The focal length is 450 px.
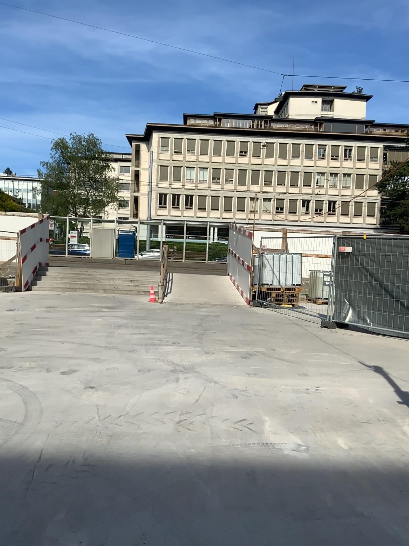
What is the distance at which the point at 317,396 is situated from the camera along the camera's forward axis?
5.00 metres

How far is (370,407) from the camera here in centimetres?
475

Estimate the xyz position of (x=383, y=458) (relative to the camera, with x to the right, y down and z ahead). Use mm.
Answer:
(1422, 1513, 3592)

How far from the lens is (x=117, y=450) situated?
3520 millimetres

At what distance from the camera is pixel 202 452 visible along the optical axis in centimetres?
357

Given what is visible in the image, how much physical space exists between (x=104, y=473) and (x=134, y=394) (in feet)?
5.38

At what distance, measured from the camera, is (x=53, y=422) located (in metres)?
3.98

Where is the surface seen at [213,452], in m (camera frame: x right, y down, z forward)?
(0.07, 1.46, 3.58)

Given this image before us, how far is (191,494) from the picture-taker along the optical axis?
2.98 m

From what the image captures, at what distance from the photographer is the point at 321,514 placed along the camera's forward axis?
283 centimetres

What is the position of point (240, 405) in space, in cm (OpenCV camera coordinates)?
(38, 141, 464)

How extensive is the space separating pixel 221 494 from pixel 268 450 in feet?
2.55

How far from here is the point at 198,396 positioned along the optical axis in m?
4.81

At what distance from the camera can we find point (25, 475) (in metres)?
3.07
